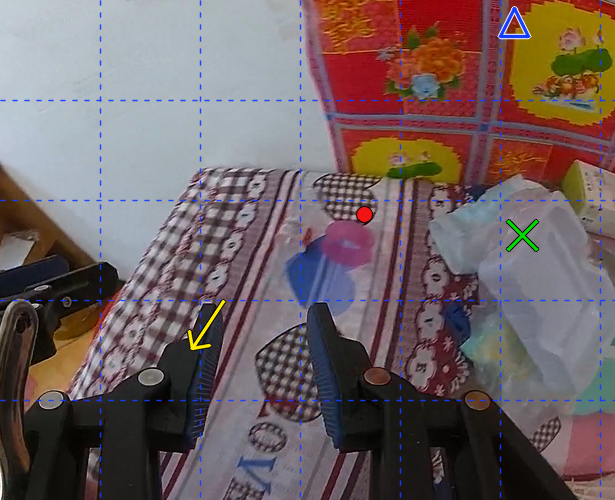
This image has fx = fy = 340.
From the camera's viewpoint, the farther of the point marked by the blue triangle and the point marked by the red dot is the point marked by the red dot.
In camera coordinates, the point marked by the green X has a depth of 16.4 cm.
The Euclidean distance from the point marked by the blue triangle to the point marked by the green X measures 15.0 cm.
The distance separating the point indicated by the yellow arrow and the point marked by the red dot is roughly 25.7 cm.
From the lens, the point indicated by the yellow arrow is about 9.2 cm away.
